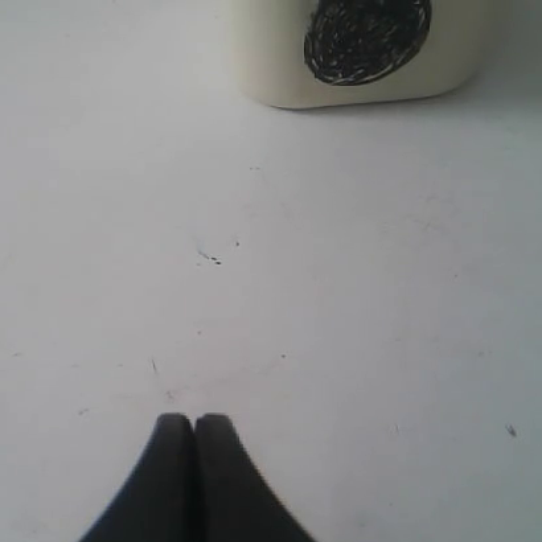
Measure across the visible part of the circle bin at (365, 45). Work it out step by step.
Physical span ≈ 14.8 cm
Edges: (233, 54), (483, 54)
Span in the image = 483 - 233 = 250 px
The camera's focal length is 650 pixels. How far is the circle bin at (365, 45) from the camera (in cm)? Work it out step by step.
Depth = focal length · physical span / span in the image = 650 · 14.8 / 250 = 38.5 cm
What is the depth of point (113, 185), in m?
0.373
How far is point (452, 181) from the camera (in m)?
0.354
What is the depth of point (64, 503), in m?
0.239
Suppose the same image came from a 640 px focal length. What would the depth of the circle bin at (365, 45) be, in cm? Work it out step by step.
Depth = focal length · physical span / span in the image = 640 · 14.8 / 250 = 37.9 cm
